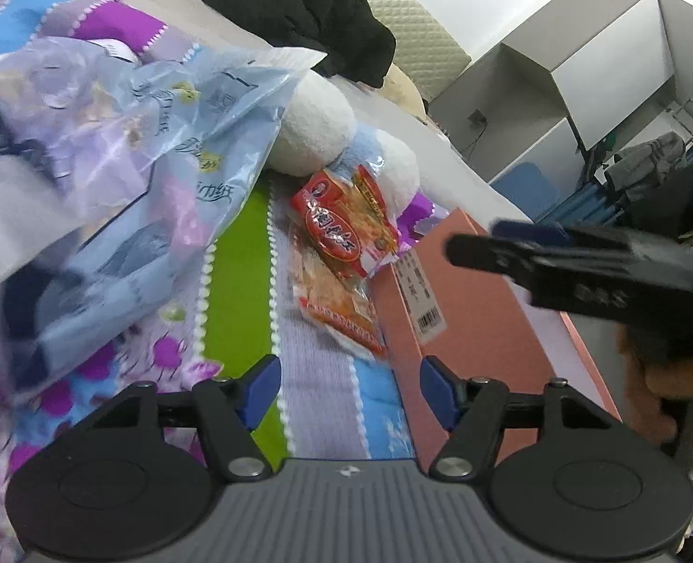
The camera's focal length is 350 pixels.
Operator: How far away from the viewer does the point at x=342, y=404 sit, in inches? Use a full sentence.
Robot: Along the camera's viewing axis, the point at x=342, y=404 is 8.7 in out.
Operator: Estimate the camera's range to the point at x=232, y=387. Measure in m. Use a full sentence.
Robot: The distance from the camera to the point at x=232, y=387 is 0.107 m.
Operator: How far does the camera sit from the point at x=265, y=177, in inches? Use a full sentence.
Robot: The point at x=265, y=177 lies at roughly 12.7 in from the camera.
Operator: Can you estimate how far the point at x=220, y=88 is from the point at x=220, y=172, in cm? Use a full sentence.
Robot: The estimated distance from the point at x=220, y=88 to the point at x=220, y=172 is 9.2 cm.
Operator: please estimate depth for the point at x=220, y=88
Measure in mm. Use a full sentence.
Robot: The point at x=220, y=88 is at a depth of 225 mm.
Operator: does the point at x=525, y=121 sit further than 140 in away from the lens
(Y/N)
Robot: N.
